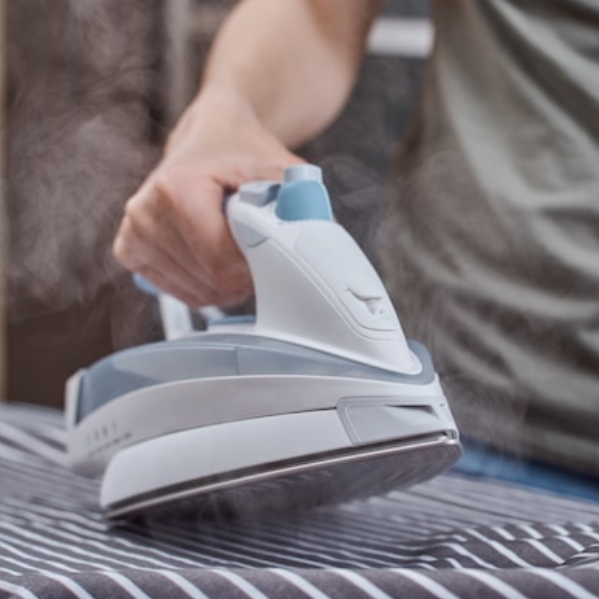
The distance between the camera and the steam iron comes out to 89 centimeters.
